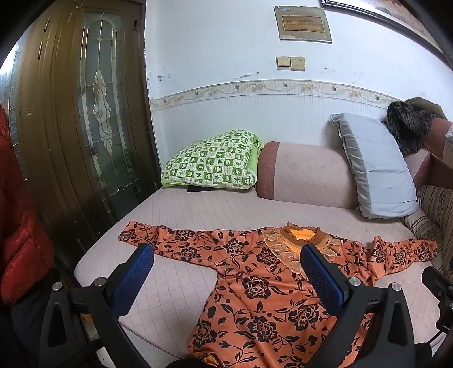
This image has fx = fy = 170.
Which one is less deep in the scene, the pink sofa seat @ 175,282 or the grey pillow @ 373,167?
the pink sofa seat

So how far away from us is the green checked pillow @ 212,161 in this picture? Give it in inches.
34 in

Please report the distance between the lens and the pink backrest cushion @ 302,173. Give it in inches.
30 in

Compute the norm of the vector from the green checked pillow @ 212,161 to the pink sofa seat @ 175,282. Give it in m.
0.60 m

